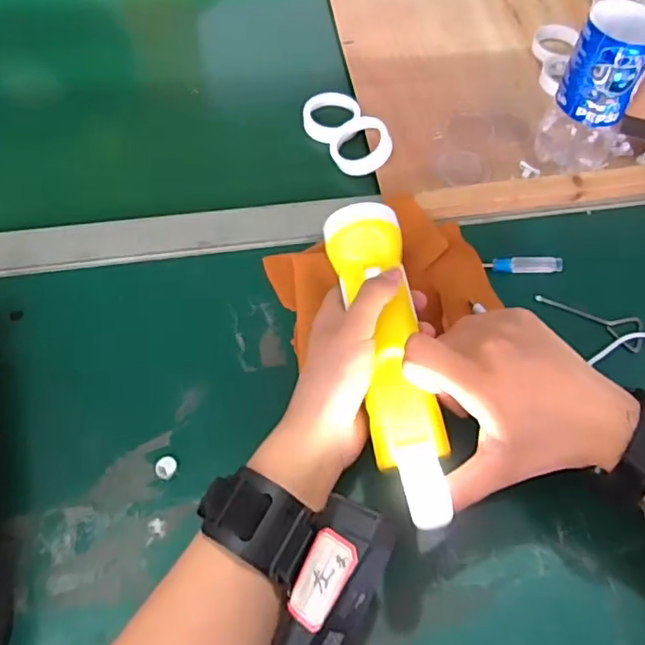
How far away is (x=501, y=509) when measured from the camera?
358 mm

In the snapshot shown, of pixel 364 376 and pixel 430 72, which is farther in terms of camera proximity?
pixel 430 72

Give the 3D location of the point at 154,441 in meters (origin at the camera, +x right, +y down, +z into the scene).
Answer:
(-0.101, 0.068, 0.384)

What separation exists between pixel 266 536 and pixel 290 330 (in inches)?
6.01

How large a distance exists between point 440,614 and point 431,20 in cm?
55.9

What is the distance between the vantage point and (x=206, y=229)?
462 millimetres

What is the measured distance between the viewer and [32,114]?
934 millimetres

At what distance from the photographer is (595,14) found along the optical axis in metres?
0.357

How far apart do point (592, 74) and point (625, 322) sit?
0.187 m

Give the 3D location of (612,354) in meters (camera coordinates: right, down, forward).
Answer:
(0.213, 0.020, 0.404)

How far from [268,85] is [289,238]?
0.442 m

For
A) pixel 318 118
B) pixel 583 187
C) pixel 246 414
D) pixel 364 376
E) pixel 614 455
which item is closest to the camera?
pixel 614 455

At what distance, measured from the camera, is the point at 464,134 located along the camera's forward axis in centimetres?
49.8

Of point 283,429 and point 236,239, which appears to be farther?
point 236,239

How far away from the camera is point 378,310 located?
0.339m

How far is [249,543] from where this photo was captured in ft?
0.983

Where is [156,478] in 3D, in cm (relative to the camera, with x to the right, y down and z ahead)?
(-9.6, 8.8, 37.6)

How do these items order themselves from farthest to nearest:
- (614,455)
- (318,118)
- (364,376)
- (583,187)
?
1. (318,118)
2. (583,187)
3. (364,376)
4. (614,455)

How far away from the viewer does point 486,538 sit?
354mm

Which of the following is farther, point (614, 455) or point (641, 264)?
point (641, 264)

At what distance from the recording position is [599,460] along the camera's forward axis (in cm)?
29.7

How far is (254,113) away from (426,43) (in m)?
0.336

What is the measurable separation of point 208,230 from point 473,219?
21.7 cm
